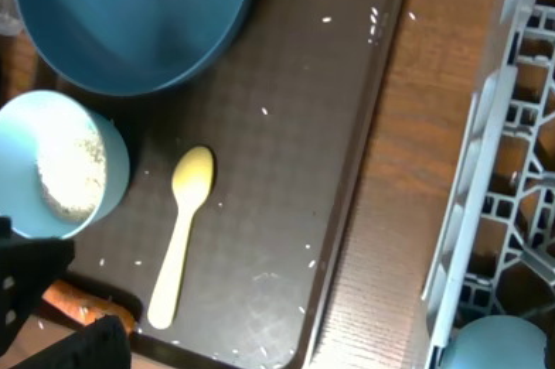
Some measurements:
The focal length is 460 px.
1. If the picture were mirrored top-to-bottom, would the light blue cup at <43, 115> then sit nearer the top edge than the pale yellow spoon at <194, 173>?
no
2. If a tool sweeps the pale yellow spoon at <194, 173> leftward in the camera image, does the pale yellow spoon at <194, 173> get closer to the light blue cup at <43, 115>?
yes
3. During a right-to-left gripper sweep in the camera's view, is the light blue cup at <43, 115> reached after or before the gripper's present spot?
after
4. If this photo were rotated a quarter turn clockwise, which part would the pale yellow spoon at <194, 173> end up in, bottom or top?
top
